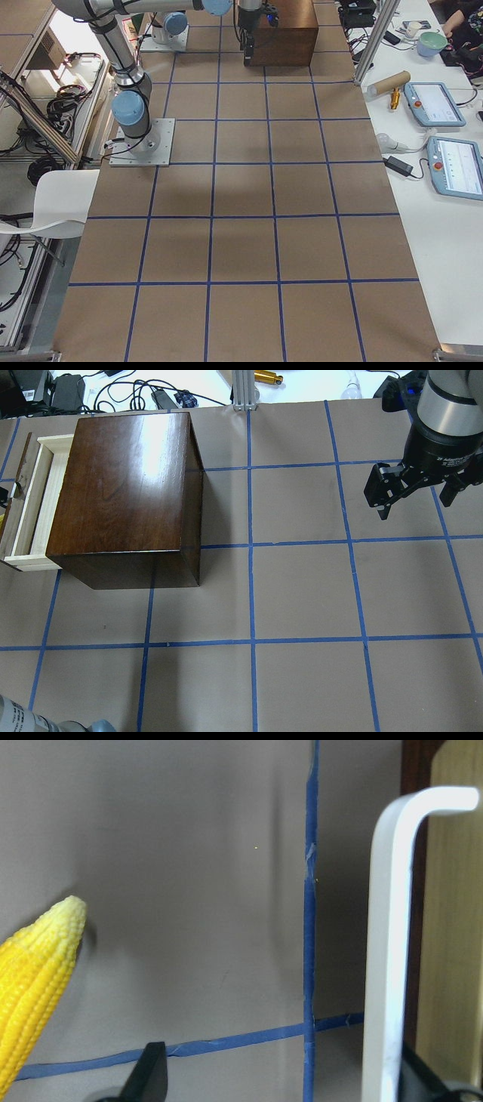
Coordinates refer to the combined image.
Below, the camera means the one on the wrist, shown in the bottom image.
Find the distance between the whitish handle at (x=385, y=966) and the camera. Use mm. 130
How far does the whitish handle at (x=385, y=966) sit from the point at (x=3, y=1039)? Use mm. 193
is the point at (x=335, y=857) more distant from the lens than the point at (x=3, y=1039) yes
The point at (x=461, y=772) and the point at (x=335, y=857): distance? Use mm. 123
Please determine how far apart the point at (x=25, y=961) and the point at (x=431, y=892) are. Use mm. 215
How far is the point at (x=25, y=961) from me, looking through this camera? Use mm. 187
